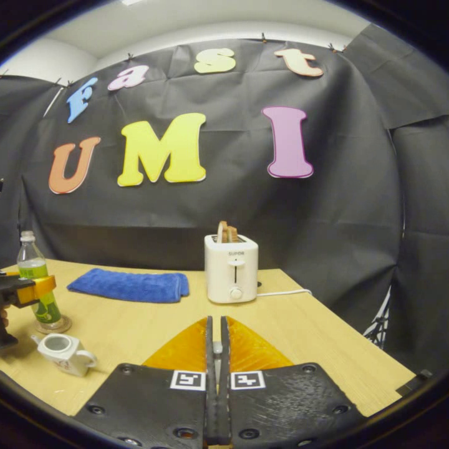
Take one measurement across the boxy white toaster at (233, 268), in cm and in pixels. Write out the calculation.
Real size ≈ 12.8 cm
Edges: (205, 268), (257, 268)
Size in pixels = 257 − 205 = 52 px
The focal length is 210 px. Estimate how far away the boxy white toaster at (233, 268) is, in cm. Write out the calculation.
Distance = focal length × real size ÷ size in pixels = 210 × 12.8 ÷ 52 = 51.7 cm
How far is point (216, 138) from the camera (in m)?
0.66
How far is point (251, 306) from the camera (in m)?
0.48
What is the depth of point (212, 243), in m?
0.52
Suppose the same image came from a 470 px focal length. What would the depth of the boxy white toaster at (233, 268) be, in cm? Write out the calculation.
Distance = focal length × real size ÷ size in pixels = 470 × 12.8 ÷ 52 = 115.7 cm
